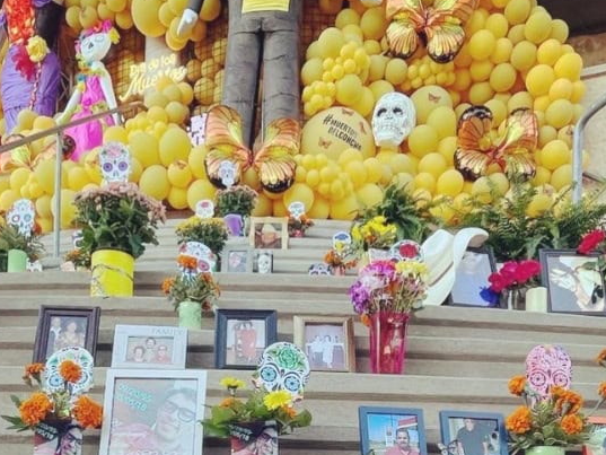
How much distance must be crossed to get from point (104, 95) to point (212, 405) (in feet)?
24.2

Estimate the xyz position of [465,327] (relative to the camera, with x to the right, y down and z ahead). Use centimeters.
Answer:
(72, 45, 489)

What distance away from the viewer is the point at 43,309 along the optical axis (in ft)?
13.8

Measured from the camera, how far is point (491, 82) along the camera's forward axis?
997 centimetres

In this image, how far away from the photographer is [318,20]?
34.2ft

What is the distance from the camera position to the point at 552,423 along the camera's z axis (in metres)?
3.38

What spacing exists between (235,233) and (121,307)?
2565 mm

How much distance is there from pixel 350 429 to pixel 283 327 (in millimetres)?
1016

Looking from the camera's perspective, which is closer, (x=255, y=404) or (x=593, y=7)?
(x=255, y=404)

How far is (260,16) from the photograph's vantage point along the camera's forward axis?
370 inches

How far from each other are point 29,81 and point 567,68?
5.24 metres

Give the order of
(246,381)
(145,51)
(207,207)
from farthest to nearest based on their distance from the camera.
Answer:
1. (145,51)
2. (207,207)
3. (246,381)

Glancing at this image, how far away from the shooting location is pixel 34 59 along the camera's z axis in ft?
35.3

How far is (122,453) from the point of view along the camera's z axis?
131 inches

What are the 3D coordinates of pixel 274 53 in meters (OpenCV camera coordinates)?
(-0.25, -1.51, 9.39)

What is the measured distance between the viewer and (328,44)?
9.48m

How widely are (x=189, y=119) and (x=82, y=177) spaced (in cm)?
153

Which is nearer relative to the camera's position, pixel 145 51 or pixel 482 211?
pixel 482 211

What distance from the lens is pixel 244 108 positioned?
9.25 m

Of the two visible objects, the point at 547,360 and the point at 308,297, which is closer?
the point at 547,360

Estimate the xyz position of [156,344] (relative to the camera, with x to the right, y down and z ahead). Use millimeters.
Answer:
(-557, 445, 4065)

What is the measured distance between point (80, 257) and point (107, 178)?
16.1 inches

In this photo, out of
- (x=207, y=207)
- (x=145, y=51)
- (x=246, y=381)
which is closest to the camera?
(x=246, y=381)
